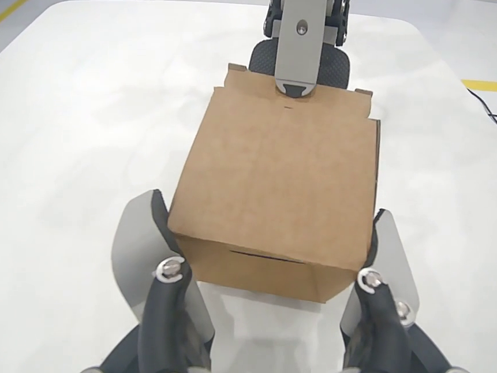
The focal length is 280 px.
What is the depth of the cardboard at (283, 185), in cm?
11.7
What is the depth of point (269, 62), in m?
0.161
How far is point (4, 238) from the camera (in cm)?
18.3
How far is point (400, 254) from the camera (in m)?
0.105
